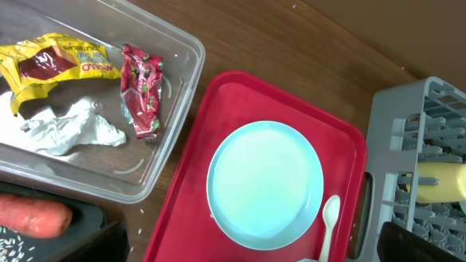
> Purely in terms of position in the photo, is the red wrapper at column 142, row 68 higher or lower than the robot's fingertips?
Higher
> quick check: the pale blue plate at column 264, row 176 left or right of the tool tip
Right
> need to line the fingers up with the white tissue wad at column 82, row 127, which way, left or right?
Left
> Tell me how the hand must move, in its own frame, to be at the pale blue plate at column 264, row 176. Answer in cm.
1.5 cm right / 14.5 cm down / 26.1 cm forward
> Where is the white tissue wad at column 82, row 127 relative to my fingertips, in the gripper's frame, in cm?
20.2 cm left / 4.3 cm down / 20.6 cm forward
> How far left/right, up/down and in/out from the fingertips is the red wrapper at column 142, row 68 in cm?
14.4 cm left / 1.4 cm up / 26.7 cm forward
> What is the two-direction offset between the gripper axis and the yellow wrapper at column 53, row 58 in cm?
21.2 cm left / 3.5 cm up
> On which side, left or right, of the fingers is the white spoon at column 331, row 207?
Right
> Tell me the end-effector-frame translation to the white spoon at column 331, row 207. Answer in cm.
12.6 cm right / 20.8 cm down / 26.4 cm forward
